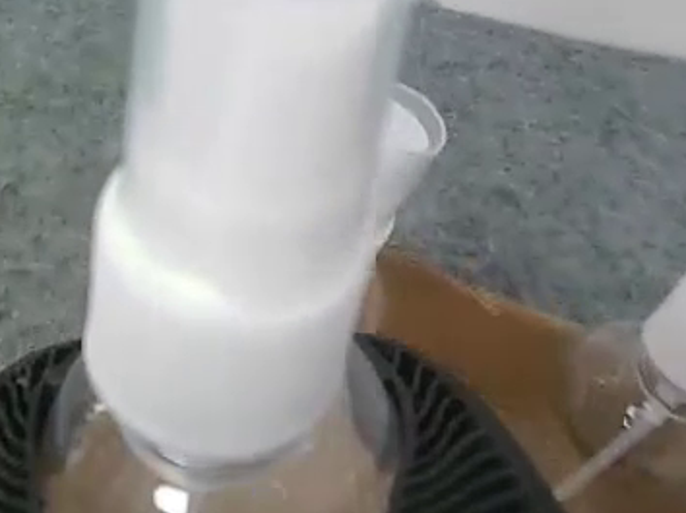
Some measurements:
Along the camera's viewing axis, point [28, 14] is 17.2 in out.
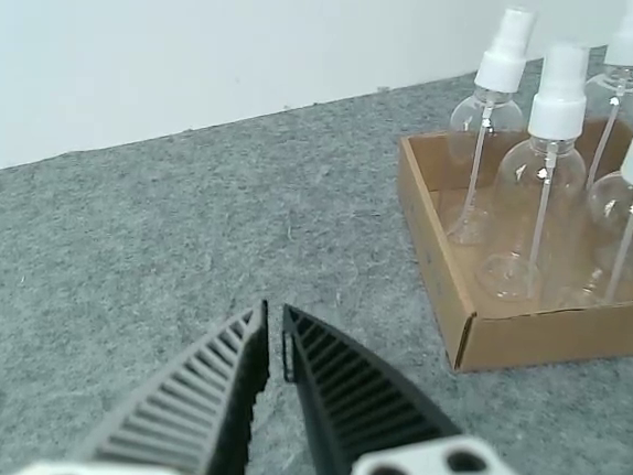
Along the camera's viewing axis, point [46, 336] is 11.1 in out.
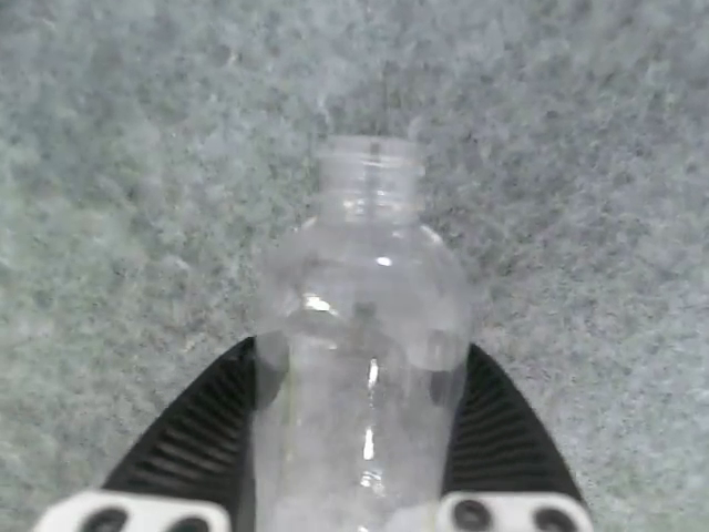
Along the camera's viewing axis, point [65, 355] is 5.4 in out.
